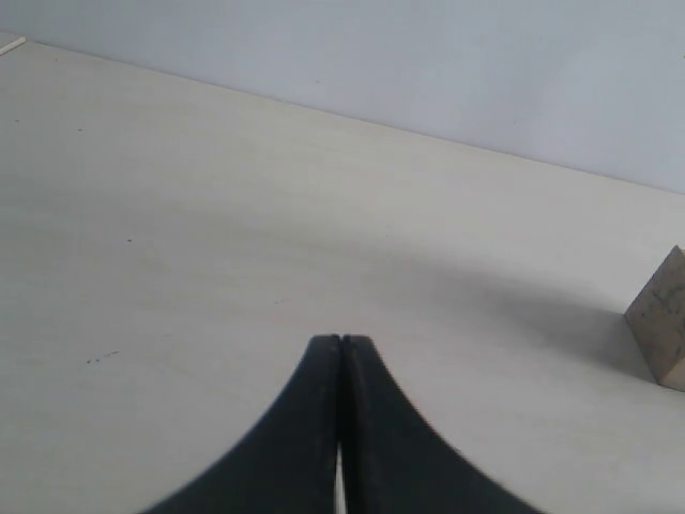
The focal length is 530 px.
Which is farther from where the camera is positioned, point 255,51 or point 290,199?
point 255,51

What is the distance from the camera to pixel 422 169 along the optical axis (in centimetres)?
61.3

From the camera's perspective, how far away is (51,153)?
475mm

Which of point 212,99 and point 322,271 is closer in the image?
point 322,271

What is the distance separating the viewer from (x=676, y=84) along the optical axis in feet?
2.069

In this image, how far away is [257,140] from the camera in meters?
0.582

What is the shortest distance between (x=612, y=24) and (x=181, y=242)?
523mm

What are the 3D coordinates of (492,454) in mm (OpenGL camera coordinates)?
(93, -134, -322)

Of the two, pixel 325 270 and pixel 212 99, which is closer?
pixel 325 270

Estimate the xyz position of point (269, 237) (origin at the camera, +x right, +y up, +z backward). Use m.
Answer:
(-0.060, -0.003, -0.446)

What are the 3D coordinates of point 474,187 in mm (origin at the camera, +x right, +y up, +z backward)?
(154, 52, -604)

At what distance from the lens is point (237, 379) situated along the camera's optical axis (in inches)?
12.82

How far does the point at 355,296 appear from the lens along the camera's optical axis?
41.0cm

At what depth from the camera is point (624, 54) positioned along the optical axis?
614 millimetres

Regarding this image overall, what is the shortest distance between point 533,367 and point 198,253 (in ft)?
0.875

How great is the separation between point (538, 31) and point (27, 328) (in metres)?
0.579

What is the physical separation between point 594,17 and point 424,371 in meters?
0.463

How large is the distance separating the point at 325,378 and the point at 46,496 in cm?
23.0

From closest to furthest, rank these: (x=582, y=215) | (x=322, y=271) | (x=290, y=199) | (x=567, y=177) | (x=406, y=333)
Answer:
(x=406, y=333), (x=322, y=271), (x=290, y=199), (x=582, y=215), (x=567, y=177)

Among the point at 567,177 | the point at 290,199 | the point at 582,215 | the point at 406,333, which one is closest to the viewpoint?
the point at 406,333

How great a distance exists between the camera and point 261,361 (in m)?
0.340

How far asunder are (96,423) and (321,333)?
14.9 cm

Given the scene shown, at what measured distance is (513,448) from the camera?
12.96 inches
